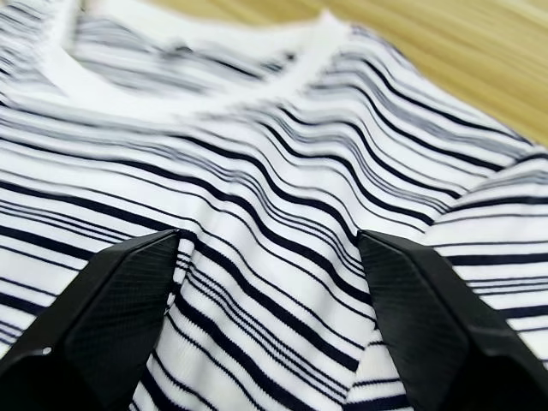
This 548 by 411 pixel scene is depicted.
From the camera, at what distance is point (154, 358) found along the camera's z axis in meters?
0.080

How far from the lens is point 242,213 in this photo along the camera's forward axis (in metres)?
0.103

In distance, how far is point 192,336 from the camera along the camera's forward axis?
8.3 cm

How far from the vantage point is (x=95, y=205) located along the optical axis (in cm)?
10.2

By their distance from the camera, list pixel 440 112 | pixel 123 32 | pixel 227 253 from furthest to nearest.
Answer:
pixel 123 32 > pixel 440 112 > pixel 227 253

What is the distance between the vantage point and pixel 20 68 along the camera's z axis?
0.481 ft

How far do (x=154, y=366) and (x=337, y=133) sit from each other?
113 mm

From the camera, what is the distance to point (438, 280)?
0.060m

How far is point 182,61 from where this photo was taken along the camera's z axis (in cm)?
14.7

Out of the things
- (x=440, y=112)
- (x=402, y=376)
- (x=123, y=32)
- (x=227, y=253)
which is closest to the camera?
(x=402, y=376)

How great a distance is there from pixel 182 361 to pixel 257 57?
0.152m

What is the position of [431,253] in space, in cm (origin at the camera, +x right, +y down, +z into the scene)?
(4.2, 0.9, 6.9)

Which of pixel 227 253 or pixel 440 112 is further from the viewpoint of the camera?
pixel 440 112

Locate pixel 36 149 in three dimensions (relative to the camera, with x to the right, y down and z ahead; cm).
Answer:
(-10.7, -3.2, 11.6)

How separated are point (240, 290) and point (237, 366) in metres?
0.023

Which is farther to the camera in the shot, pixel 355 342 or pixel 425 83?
pixel 425 83

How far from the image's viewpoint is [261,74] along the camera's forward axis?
14.3cm

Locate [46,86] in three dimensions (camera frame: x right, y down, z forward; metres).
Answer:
(-0.122, -0.072, 0.138)

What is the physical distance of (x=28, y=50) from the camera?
15.4 cm

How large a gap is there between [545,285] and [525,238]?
1.7 centimetres

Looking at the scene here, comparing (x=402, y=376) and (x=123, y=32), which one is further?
(x=123, y=32)

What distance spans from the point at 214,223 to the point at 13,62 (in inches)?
6.69

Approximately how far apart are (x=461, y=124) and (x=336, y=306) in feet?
0.333
